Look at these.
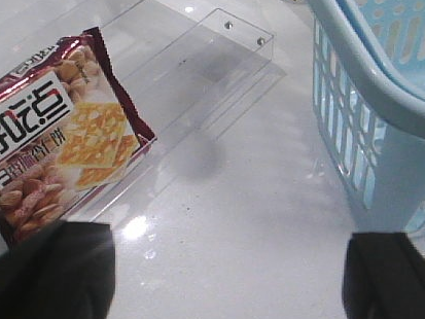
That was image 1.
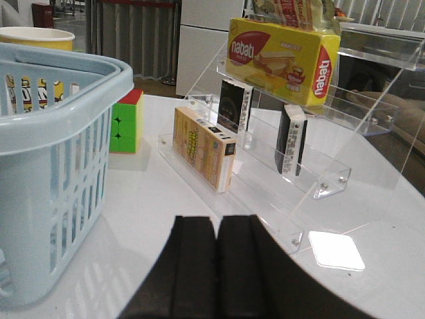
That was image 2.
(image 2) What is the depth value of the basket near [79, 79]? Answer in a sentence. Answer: The distance from the camera to the basket near [79, 79] comes out to 37.3 cm.
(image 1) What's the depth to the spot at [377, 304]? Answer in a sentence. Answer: The camera sees the spot at [377, 304] at a depth of 8.8 cm.
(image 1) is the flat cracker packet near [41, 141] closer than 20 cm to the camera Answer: No.
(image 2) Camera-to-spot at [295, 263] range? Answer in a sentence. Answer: The camera is separated from the spot at [295, 263] by 8.4 cm.
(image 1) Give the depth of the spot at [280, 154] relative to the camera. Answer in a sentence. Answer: Judging by eye, the spot at [280, 154] is 46.4 cm from the camera.
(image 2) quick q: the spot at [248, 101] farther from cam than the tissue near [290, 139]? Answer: Yes.
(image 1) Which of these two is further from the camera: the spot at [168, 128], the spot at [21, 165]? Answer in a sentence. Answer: Between the spot at [168, 128] and the spot at [21, 165], the greater distance from the camera belongs to the spot at [168, 128].
